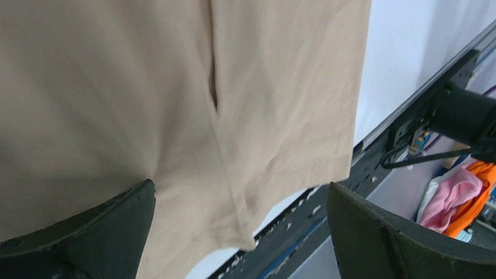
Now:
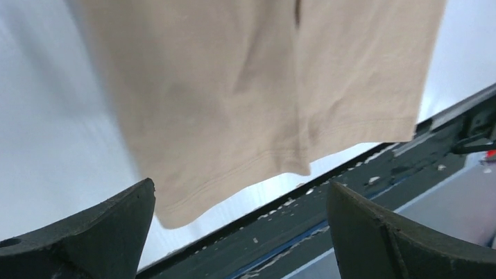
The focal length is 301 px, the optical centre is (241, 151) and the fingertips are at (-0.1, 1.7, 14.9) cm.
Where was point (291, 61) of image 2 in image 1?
[214, 146]
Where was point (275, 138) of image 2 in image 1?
[210, 219]
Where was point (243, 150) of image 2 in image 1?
[176, 244]
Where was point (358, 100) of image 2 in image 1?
[293, 153]
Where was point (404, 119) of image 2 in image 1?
[339, 158]
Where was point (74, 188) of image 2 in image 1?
out of view
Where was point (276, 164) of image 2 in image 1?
[216, 242]
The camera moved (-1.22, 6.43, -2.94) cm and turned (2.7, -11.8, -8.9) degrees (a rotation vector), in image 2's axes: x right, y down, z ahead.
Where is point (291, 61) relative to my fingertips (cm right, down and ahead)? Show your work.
Same point in image 1: (214, 146)
Lens distortion: small
Without the rotation = (214, 146) rotated by (-2.7, 11.8, 8.9) degrees = (276, 161)
Shift in y = 161 - 61 = 100 px
Pixels from centre = 161 - 151 = 10 px
Depth = (focal length * move down - pixels from centre * move ahead) / shift = (301 * 6.43 - 10 * (-2.94)) / 100 = (1935.43 - (-29.4)) / 100 = 1964.83 / 100 = 19.6 cm
Right of the camera = (x - centre x) * depth / focal length = (291 - 241) * 19.6 / 301 = 3.3 cm
Down from the camera = (y - centre y) * depth / focal length = (61 - 151) * 19.6 / 301 = -5.9 cm
Offset = (right, down, depth) - fingertips = (3.3, -5.9, 19.6) - (-0.1, 1.7, 14.9) = (3.4, -7.6, 4.7) cm
Is that point where the fingertips would close? no
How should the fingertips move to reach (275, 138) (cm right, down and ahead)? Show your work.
Same point in image 1: (210, 219)
Lens distortion: small
Without the rotation = (210, 219) rotated by (-2.7, 11.8, 8.9) degrees = (261, 233)
Shift in y = 233 - 138 = 95 px
Pixels from centre = 233 - 151 = 82 px
Depth = (focal length * move down - pixels from centre * move ahead) / shift = (301 * 6.43 - 82 * (-2.94)) / 95 = (1935.43 - (-241.08)) / 95 = 2176.51 / 95 = 22.9 cm
Right of the camera = (x - centre x) * depth / focal length = (275 - 241) * 22.9 / 301 = 2.6 cm
Down from the camera = (y - centre y) * depth / focal length = (138 - 151) * 22.9 / 301 = -1.0 cm
Offset = (right, down, depth) - fingertips = (2.6, -1.0, 22.9) - (-0.1, 1.7, 14.9) = (2.7, -2.7, 8.0) cm
Is that point where the fingertips would close? no
